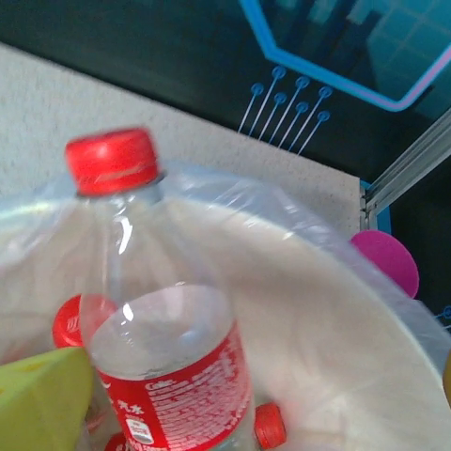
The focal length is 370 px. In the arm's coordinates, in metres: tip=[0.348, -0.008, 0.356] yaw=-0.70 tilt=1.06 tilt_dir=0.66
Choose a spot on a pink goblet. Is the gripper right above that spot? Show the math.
Pink goblet: pixel (388, 263)
Going straight down, the gripper lands at: (210, 398)
Gap right in the image ≈ 0.205 m
Gap up in the image ≈ 0.151 m
Image right, in the arm's axes = (cos(yaw), sin(yaw)) = (cos(-0.70), sin(-0.70)) = (0.765, -0.644)
Image up, in the arm's axes = (-sin(yaw), cos(yaw)) = (0.644, 0.765)
Move = gap right * image right + gap up * image up = 0.205 * (0.765, -0.644) + 0.151 * (0.644, 0.765) = (0.254, -0.017) m
Goal = tip + move = (0.348, -0.008) + (0.254, -0.017) = (0.602, -0.025) m
Distance to move = sqrt(0.254^2 + (-0.017)^2) = 0.255 m
Lined up (within 0.02 m)? 0.255 >= 0.02, so no
